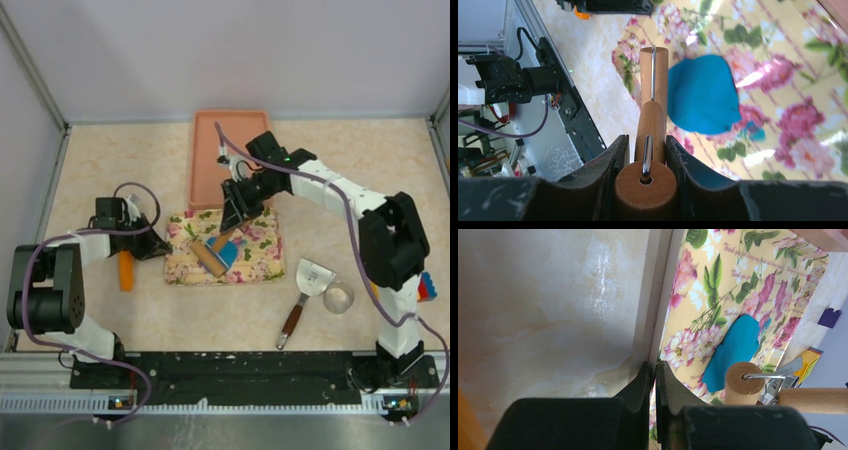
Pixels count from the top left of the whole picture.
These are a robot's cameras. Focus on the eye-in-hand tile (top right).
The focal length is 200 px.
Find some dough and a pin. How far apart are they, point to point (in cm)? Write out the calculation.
Dough: at (701, 94), depth ~ 23.0 cm
Pin: at (653, 73), depth ~ 19.1 cm
Gap across the image ~ 5.8 cm
Depth gap = 23.0 - 19.1 = 3.9 cm
Straight-line distance = sqrt(gap across the image**2 + depth gap**2) = sqrt(5.8**2 + 3.9**2) = 7.0 cm
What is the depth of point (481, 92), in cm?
33.1
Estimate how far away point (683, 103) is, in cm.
25.1
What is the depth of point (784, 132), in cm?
18.6
